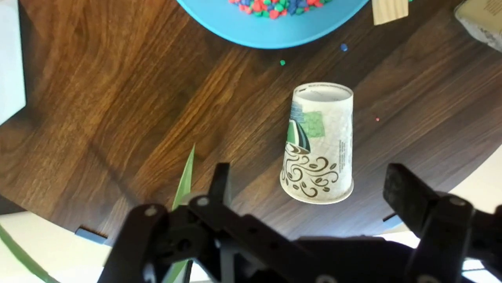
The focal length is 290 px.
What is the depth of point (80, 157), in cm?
40.1
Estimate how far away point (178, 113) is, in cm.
35.4
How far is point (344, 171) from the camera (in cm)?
31.2
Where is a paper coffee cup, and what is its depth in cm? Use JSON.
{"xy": [320, 143], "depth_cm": 29.1}
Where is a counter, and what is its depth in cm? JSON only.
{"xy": [157, 90], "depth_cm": 33.6}
